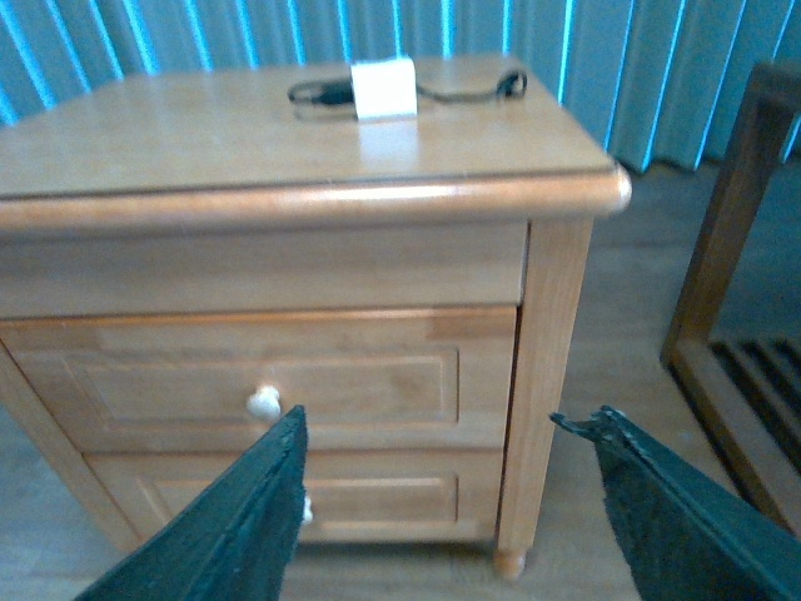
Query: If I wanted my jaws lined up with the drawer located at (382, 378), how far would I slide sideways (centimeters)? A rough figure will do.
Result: 2cm left.
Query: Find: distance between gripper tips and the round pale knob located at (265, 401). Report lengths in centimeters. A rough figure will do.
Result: Around 29cm to the round pale knob located at (265, 401).
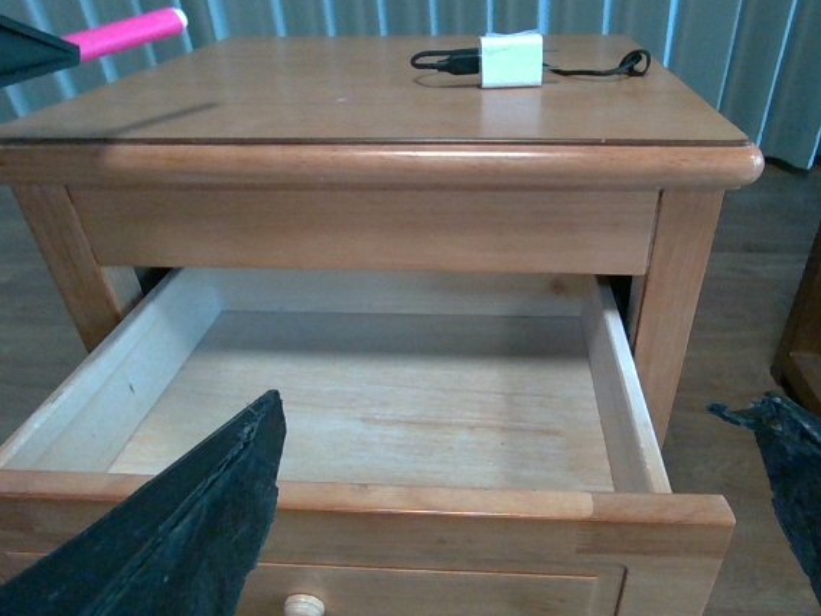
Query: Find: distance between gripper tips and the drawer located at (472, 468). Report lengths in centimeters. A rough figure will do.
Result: Around 30cm to the drawer located at (472, 468).
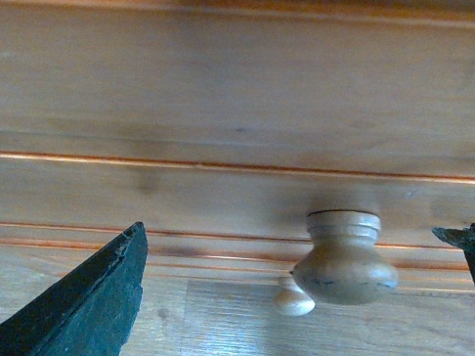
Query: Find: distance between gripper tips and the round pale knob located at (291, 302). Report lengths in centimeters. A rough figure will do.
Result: Around 14cm to the round pale knob located at (291, 302).
